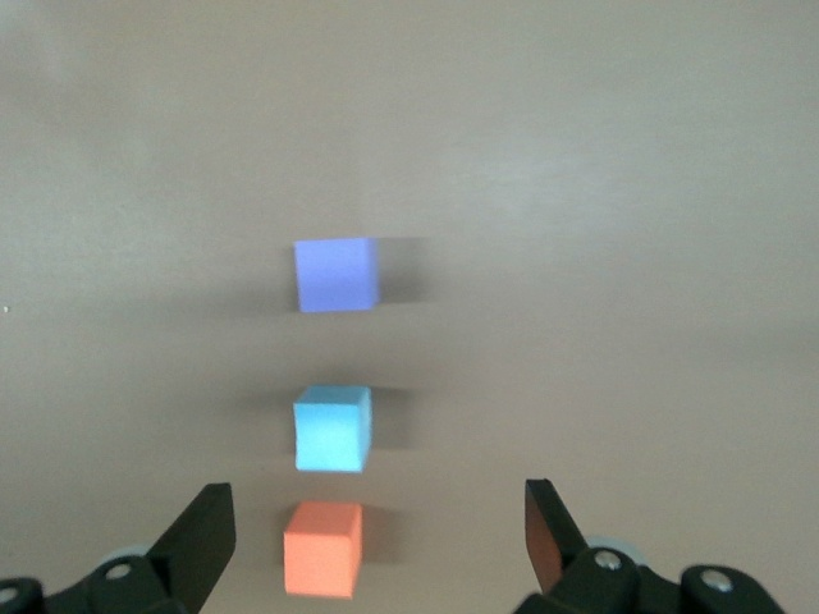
Prompt: how much distance between gripper fingers and the blue block at (x=337, y=269)
A: 5 inches
B: 11 inches
C: 3 inches
Response: B

Prompt: In which direction and by how much should the end effector translate sideways to align with the orange block at (x=323, y=534)?
A: left by 3 inches
B: right by 3 inches
Response: A

Prompt: How much more forward travel do the fingers need to be level with the orange block at (x=323, y=534)?
A: 11 inches
B: 18 inches
C: 6 inches
D: 4 inches
Response: A

